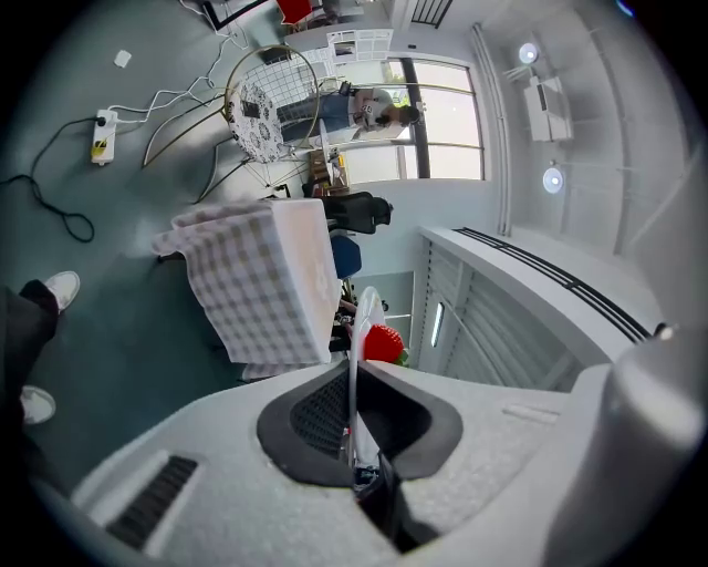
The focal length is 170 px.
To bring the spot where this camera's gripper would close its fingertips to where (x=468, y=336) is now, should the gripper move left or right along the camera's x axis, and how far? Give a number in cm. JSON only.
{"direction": "right", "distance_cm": 207.9}

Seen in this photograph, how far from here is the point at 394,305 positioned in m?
5.433

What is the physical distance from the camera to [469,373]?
2686 millimetres

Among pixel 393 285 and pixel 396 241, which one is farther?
pixel 393 285

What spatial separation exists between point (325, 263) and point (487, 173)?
5.647 meters

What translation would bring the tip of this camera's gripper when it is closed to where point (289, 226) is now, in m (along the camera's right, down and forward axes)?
(-0.206, -0.219, 0.365)

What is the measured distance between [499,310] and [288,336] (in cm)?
268.3

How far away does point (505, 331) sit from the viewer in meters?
1.798

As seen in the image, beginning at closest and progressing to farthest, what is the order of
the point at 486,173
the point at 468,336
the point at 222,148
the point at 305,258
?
the point at 305,258
the point at 222,148
the point at 468,336
the point at 486,173

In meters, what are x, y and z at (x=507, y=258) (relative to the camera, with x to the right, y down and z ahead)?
(2.003, -0.291, 1.728)

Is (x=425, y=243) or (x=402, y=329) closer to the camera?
(x=425, y=243)

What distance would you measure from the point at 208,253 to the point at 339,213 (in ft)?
4.324

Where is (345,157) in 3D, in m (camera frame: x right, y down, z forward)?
(-0.222, -3.159, 3.717)

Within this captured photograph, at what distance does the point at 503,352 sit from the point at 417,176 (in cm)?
432.6

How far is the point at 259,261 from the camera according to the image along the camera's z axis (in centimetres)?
43.7

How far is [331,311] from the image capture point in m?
0.904

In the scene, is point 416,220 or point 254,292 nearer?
point 254,292

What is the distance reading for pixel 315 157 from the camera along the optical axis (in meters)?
3.094

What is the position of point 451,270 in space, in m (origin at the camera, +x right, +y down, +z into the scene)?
(2.104, -0.216, 3.300)

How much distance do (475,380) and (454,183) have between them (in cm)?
462.1

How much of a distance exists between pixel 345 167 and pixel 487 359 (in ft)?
16.702

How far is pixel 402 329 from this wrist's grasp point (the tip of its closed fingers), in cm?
623.0

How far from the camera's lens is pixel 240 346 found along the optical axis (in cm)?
59.2

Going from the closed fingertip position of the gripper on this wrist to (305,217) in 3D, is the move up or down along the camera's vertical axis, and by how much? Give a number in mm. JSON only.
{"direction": "up", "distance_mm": 309}

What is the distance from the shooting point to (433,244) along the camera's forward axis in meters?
4.197

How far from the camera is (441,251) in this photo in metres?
3.700

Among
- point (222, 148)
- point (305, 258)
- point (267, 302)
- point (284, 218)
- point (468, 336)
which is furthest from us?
point (468, 336)
